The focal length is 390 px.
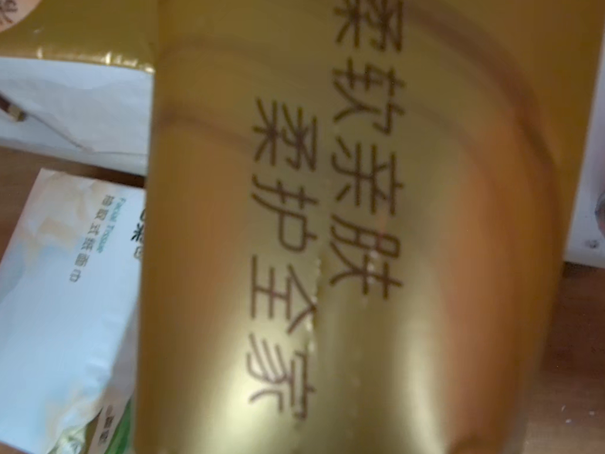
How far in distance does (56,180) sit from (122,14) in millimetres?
132

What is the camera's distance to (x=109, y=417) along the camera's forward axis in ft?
0.69

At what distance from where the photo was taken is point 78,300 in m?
0.22

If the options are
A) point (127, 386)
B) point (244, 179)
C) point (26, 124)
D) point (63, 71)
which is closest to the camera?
point (244, 179)

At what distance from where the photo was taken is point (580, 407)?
19.3 centimetres

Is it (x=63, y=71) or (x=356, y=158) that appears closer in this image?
(x=356, y=158)

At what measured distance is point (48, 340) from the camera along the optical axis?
0.21 m

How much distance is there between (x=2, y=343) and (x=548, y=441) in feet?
0.95

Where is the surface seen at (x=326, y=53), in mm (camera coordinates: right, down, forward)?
(4, -24, 59)

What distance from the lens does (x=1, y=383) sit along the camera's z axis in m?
0.21

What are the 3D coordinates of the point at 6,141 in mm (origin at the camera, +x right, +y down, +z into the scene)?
(-174, -46, 251)

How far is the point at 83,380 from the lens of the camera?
20.4cm

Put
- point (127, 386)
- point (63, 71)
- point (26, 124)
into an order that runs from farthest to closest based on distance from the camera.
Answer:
point (26, 124), point (127, 386), point (63, 71)

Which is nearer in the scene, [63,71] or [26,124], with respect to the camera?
[63,71]

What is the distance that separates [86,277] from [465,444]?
214 mm

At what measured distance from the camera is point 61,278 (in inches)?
8.77

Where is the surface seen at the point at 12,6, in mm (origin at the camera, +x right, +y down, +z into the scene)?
(-106, -75, 158)

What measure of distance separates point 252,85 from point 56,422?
8.24 inches

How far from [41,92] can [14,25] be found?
0.03m

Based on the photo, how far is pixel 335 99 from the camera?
0.194 ft

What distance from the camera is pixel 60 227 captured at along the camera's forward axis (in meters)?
0.23
